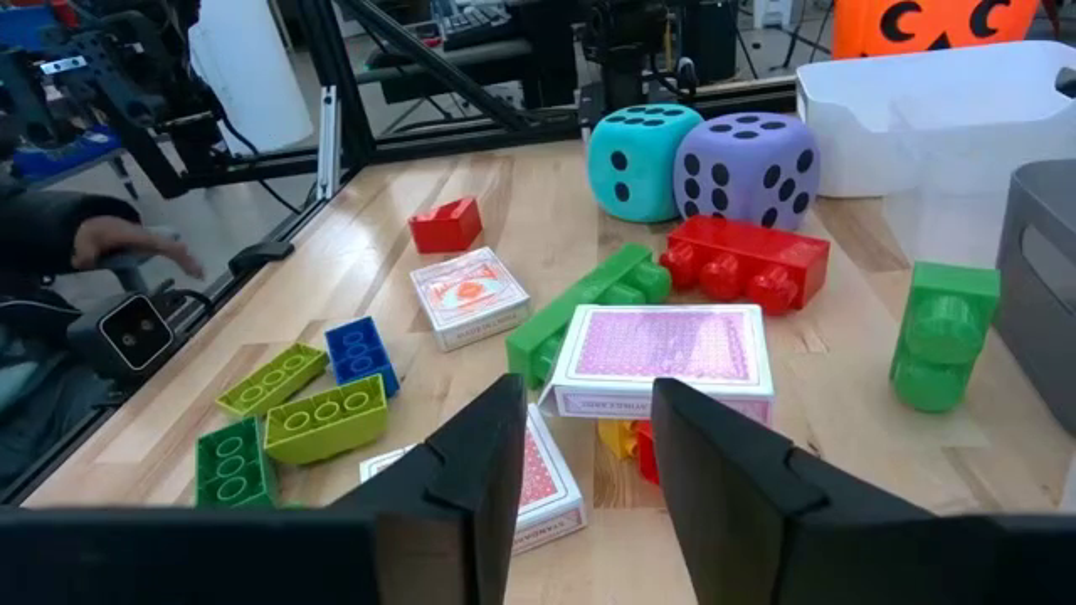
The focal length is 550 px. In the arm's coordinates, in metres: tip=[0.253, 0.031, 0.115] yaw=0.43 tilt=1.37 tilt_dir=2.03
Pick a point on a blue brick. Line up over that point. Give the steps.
Blue brick: at (357, 347)
Spot straight below the gripper: below the image
Offset right in the image: about -0.141 m
Offset up in the image: about 0.191 m
Image right, in the arm's axes = (cos(yaw), sin(yaw)) = (cos(0.43), sin(0.43)) = (0.909, 0.417)
Image up, in the arm's axes = (-sin(yaw), cos(yaw)) = (-0.417, 0.909)
Move = offset right * image right + offset up * image up = -0.141 * (0.909, 0.417) + 0.191 * (-0.417, 0.909) = (-0.208, 0.115) m
Target = tip + move = (0.253, 0.031) + (-0.208, 0.115) = (0.045, 0.146) m
Distance to move = sqrt((-0.208)^2 + 0.115^2) = 0.238 m
Lined up before moving (within 0.02 m)? 0.238 >= 0.02, so no
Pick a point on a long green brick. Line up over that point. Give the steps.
Long green brick: at (296, 367)
Spot straight below the gripper: below the image
Offset right in the image: about -0.184 m
Offset up in the image: about 0.191 m
Image right, in the arm's axes = (cos(yaw), sin(yaw)) = (cos(0.43), sin(0.43)) = (0.909, 0.417)
Image up, in the arm's axes = (-sin(yaw), cos(yaw)) = (-0.417, 0.909)
Move = offset right * image right + offset up * image up = -0.184 * (0.909, 0.417) + 0.191 * (-0.417, 0.909) = (-0.247, 0.097) m
Target = tip + move = (0.253, 0.031) + (-0.247, 0.097) = (0.006, 0.128) m
Distance to move = sqrt((-0.247)^2 + 0.097^2) = 0.265 m
Lined up before moving (within 0.02 m)? 0.265 >= 0.02, so no
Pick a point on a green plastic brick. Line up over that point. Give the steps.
Green plastic brick: at (954, 293)
Spot straight below the gripper: below the image
Offset right in the image: about 0.160 m
Offset up in the image: about 0.118 m
Image right, in the arm's axes = (cos(yaw), sin(yaw)) = (cos(0.43), sin(0.43)) = (0.909, 0.417)
Image up, in the arm's axes = (-sin(yaw), cos(yaw)) = (-0.417, 0.909)
Move = offset right * image right + offset up * image up = 0.160 * (0.909, 0.417) + 0.118 * (-0.417, 0.909) = (0.096, 0.174) m
Target = tip + move = (0.253, 0.031) + (0.096, 0.174) = (0.349, 0.205) m
Distance to move = sqrt(0.096^2 + 0.174^2) = 0.199 m
Lined up before moving (within 0.02 m)? 0.199 >= 0.02, so no
